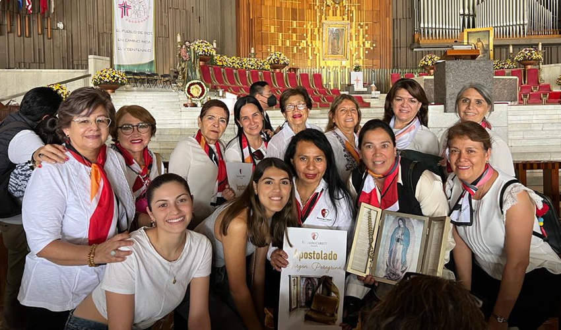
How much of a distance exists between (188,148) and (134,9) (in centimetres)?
1174

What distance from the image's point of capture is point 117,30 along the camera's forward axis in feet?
44.8

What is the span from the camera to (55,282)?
85.8 inches

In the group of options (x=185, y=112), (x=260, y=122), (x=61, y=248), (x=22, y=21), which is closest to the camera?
(x=61, y=248)

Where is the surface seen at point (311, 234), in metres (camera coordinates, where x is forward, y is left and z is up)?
(2.58, -0.15, -0.34)

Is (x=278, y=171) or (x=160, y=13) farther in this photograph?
(x=160, y=13)

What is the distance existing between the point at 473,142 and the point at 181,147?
1.83 metres

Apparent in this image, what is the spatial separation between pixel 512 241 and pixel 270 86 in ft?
34.5

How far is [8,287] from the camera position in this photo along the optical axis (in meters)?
3.13

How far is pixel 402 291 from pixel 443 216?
1.35 meters

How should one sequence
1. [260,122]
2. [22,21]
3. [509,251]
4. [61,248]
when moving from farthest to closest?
[22,21], [260,122], [509,251], [61,248]

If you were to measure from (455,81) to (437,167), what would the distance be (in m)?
3.31

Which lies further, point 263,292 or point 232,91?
point 232,91

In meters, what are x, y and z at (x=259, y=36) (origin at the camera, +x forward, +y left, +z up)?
(15.34, 0.61, 3.76)

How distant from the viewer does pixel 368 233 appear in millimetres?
2553

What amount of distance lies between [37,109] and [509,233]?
2520 millimetres

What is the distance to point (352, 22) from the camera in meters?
16.3

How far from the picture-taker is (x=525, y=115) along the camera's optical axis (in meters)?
9.09

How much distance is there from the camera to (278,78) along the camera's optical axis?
43.4 feet

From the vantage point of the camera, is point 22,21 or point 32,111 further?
point 22,21

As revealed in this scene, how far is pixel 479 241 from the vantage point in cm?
266

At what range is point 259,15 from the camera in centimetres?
1530

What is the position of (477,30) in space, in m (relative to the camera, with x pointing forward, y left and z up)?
(13.26, -4.99, 3.42)
